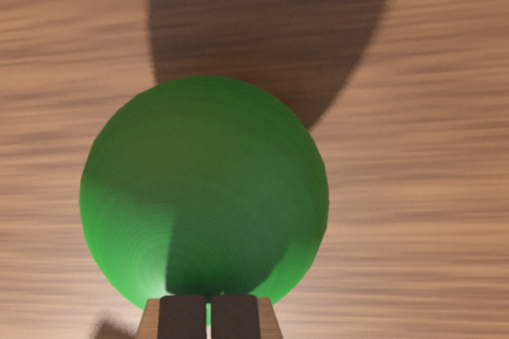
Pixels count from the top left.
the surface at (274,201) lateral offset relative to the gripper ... right: 1.4 cm
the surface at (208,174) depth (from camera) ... 10.9 cm
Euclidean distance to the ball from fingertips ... 2.7 cm
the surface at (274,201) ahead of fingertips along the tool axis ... 1.7 cm
